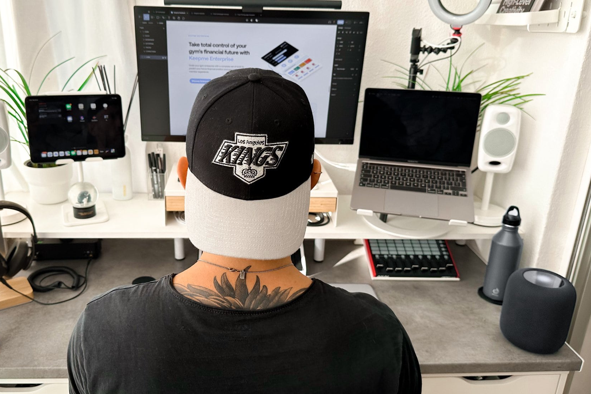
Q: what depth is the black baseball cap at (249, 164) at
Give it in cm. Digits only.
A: 104
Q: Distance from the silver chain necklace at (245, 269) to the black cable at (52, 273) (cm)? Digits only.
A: 82
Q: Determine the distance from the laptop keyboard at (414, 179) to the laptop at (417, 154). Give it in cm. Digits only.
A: 7
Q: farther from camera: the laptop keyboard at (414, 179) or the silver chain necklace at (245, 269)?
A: laptop keyboard
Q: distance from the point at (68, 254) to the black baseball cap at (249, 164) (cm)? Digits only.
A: 91
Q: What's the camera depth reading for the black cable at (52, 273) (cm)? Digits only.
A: 176
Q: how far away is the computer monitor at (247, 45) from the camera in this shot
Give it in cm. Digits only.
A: 169
